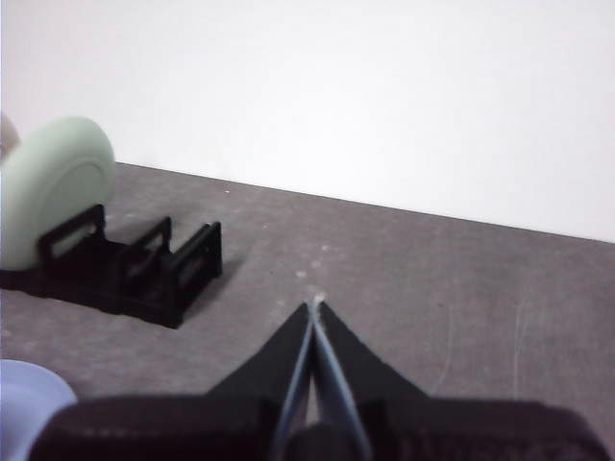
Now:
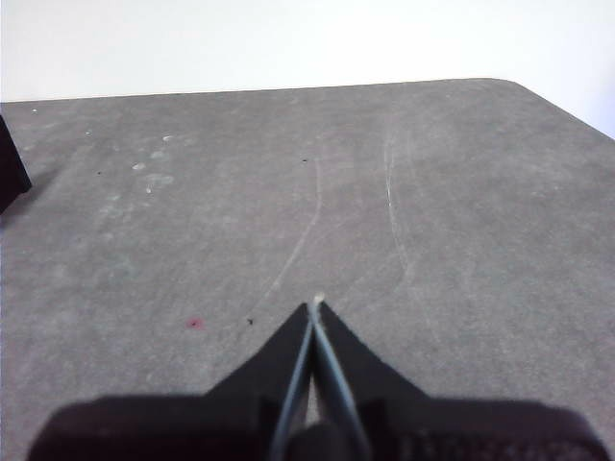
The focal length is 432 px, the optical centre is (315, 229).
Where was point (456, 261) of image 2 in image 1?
out of view
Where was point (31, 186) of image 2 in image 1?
[221, 273]
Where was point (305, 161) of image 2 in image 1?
[440, 307]
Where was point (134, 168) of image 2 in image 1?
[297, 275]
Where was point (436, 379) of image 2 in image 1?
out of view
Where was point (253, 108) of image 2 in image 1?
[399, 230]
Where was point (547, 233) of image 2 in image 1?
out of view
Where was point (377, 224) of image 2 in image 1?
hidden
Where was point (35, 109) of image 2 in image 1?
[227, 191]
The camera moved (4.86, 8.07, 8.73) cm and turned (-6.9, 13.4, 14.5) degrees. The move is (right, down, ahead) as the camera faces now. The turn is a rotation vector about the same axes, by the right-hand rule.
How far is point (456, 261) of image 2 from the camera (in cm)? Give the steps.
Match in image 1: out of view, so can't triangulate
Estimated depth ≈ 33.4 cm
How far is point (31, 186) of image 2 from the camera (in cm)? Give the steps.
Match in image 1: (221, 273)
Lens distortion: small
With the camera's turn undone = (221, 273) rotated by (6.9, -13.4, -14.5) degrees = (119, 260)
Shift in x = 119 − 31 = 88 px
Pixels from centre = 119 − 315 = -196 px
Depth = (focal length × move right − pixels from centre × move ahead) ÷ shift = (432 × 4.86 − (-196) × 8.73) ÷ 88 = (2099.52 − (-1711.08)) ÷ 88 = 3810.6 ÷ 88 = 43.3 cm
